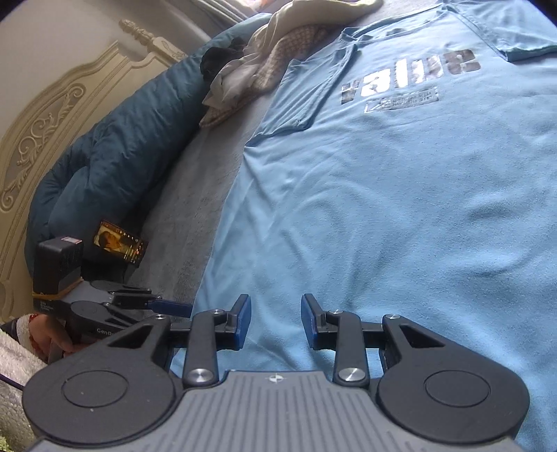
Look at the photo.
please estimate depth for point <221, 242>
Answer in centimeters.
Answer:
The depth is 31.7 centimeters.
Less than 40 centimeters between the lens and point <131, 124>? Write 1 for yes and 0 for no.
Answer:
0
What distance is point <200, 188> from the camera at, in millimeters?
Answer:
I'd say 484 millimeters.
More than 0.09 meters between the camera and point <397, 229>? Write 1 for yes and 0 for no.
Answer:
1
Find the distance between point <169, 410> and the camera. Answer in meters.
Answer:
0.045 meters.
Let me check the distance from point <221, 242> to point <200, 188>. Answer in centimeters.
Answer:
Close to 21.0 centimeters.
